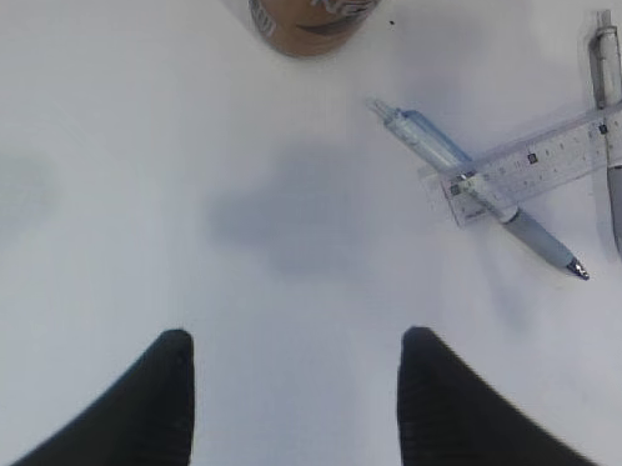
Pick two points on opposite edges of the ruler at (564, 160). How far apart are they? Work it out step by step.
True span ≈ 2.9 cm
Opposite edges: (552, 130), (573, 179)
Apparent span = sqrt((573 - 552)^2 + (179 - 130)^2) = 53 px
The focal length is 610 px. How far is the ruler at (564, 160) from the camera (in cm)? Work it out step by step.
Depth = focal length * true span / apparent span = 610 * 2.9 / 53 = 33.4 cm
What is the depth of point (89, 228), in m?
0.279
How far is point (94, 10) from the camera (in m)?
0.295
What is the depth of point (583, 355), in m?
0.333
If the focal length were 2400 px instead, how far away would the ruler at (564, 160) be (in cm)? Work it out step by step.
Depth = focal length * true span / apparent span = 2400 * 2.9 / 53 = 131.3 cm
